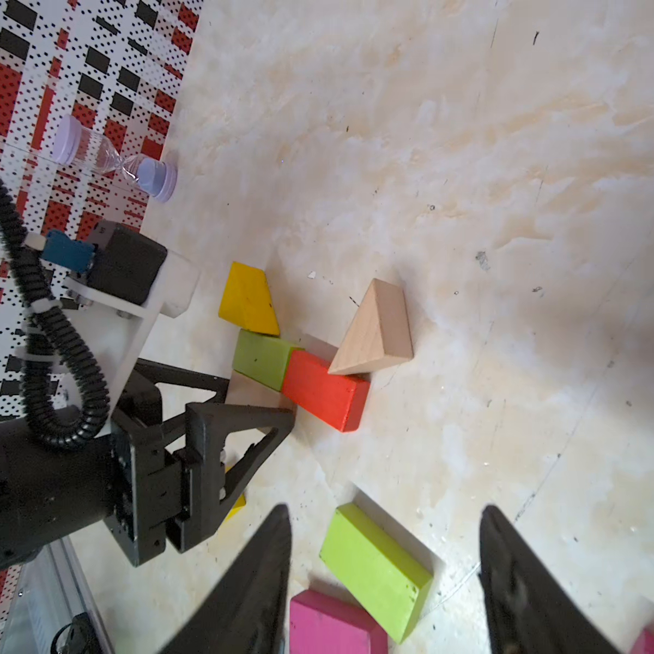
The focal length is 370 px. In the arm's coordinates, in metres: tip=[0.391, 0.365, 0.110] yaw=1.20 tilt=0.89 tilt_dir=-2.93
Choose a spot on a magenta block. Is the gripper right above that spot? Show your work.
Magenta block: at (329, 625)
Going straight down, the gripper lands at: (496, 481)
Gap right in the picture ≈ -0.092 m
Gap up in the picture ≈ -0.077 m
Picture right, in the arm's axes = (cos(yaw), sin(yaw)) = (cos(1.20), sin(1.20)) = (0.362, 0.932)
Picture up, in the arm's axes = (-sin(yaw), cos(yaw)) = (-0.932, 0.362)
Move = gap right * picture right + gap up * picture up = -0.092 * (0.362, 0.932) + (-0.077) * (-0.932, 0.362) = (0.038, -0.114) m
New position = tip + move = (0.391, 0.365) + (0.038, -0.114) = (0.429, 0.251) m
Length of the move = sqrt(0.038^2 + (-0.114)^2) = 0.120 m
Lined up (within 0.02 m)? 0.120 >= 0.02, so no
